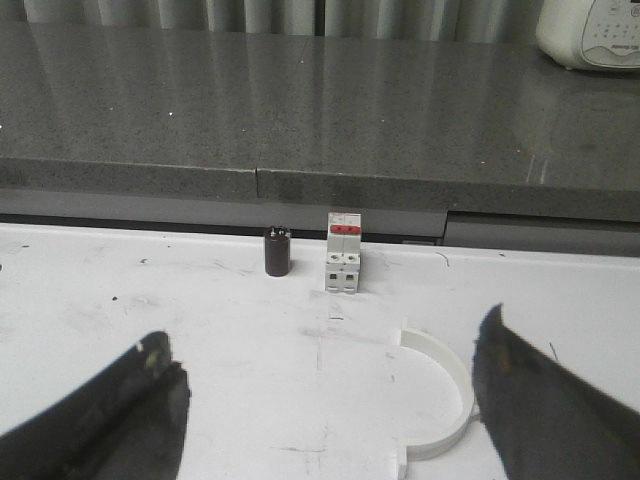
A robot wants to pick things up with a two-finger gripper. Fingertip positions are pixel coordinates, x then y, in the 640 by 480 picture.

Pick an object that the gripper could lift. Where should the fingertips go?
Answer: [[254, 255], [299, 254]]

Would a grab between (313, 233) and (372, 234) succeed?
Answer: Yes

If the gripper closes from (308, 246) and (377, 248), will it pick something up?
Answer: Yes

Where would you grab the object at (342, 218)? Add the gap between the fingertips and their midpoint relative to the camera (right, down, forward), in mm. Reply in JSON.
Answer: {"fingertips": [[317, 244], [369, 247]], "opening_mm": 56, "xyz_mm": [29, 19, 533]}

